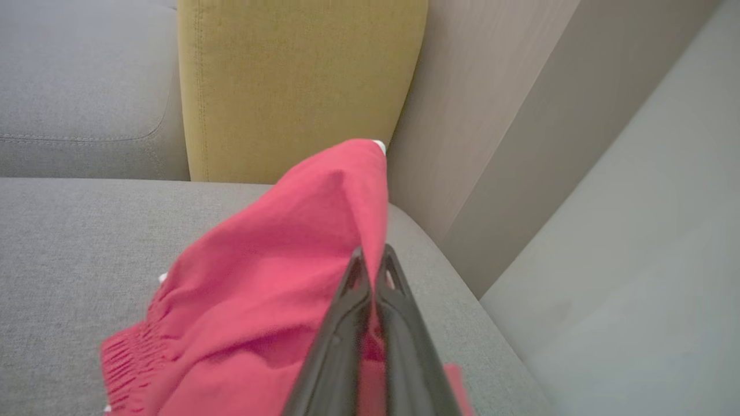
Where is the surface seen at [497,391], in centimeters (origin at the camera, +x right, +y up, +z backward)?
(9.7, -12.3, -21.7)

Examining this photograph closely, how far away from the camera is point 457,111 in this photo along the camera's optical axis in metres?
0.364

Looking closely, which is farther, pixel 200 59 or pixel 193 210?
pixel 200 59

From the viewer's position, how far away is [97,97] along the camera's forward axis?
404 millimetres

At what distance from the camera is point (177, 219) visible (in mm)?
249

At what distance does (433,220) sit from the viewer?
0.420 m

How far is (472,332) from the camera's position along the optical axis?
0.258 metres

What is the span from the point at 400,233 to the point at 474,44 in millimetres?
238

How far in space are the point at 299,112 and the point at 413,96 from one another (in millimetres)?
177

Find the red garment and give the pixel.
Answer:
(272,260)

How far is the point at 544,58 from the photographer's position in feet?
0.883

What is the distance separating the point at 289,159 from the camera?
40.9 centimetres

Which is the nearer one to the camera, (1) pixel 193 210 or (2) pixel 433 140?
(1) pixel 193 210

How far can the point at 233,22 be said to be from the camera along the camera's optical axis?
11.62 inches

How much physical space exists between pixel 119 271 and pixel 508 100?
0.380m

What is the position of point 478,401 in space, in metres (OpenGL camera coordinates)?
(0.079, -0.125, -0.205)

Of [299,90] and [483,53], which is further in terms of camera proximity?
[299,90]

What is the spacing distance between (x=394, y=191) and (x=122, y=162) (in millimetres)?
405
